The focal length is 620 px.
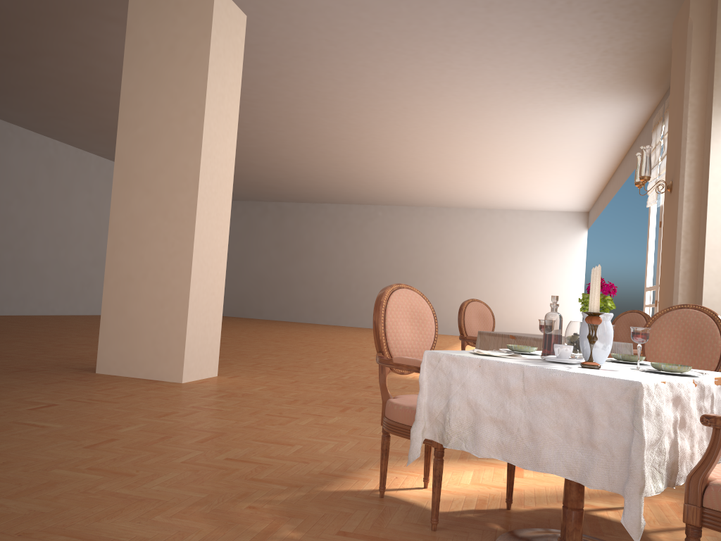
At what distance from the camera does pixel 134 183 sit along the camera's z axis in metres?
5.75

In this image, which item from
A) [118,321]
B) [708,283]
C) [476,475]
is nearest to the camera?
[476,475]

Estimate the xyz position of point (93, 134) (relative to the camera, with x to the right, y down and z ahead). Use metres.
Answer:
(-5.74, -3.09, 13.41)

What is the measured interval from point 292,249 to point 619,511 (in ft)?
61.2

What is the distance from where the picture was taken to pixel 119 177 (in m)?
5.79

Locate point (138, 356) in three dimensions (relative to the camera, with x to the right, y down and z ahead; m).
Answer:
(-2.01, 0.70, 5.64)

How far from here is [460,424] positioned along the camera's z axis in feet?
6.73

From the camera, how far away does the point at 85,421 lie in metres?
3.73

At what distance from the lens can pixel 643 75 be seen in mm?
8022

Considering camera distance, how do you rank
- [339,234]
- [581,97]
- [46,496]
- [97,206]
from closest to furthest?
1. [46,496]
2. [581,97]
3. [97,206]
4. [339,234]

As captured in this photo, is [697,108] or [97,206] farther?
[97,206]

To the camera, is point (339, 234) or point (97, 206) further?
point (339, 234)

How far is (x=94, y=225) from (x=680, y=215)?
14.2 m

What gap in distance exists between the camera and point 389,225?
66.2 ft

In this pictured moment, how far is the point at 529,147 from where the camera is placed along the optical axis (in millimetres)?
11915

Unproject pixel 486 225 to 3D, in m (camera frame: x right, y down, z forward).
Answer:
(3.90, -1.65, 19.39)

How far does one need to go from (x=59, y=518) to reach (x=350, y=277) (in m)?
18.3

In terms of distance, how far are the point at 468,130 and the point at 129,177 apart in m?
6.90

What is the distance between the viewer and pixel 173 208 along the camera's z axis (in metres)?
5.63

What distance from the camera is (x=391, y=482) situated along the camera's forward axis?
292 cm

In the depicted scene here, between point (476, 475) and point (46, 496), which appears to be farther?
point (476, 475)

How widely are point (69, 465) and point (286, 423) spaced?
5.09ft

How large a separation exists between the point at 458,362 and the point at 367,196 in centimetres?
1695
